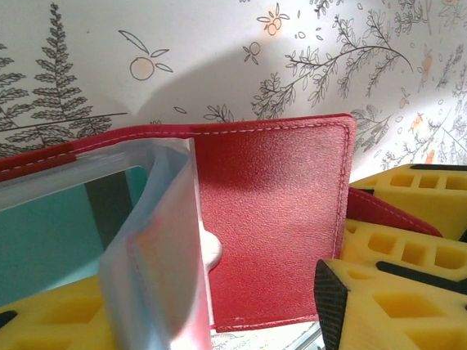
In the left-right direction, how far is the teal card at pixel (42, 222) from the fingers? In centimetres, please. Around 5.9 cm left.
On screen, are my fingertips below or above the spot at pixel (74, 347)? The fingertips appear above the spot at pixel (74, 347) in the shot.
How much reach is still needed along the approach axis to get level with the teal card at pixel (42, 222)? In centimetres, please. About 0.7 cm.
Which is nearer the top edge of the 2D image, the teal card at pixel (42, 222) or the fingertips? The teal card at pixel (42, 222) is closer to the top edge than the fingertips.
